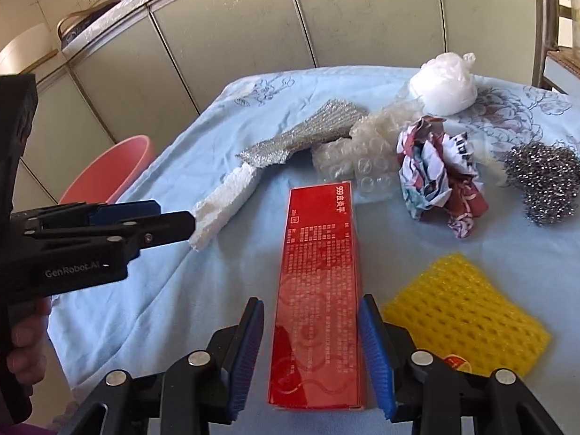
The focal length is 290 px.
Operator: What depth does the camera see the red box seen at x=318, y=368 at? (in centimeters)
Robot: 11.4 centimeters from the camera.
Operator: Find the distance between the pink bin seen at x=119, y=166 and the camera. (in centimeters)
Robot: It's about 43.7 centimeters away.
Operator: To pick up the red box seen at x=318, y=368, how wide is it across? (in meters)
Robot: That'd be about 0.040 meters.
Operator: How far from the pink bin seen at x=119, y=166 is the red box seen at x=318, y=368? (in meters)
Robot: Around 0.510 meters, point to point.
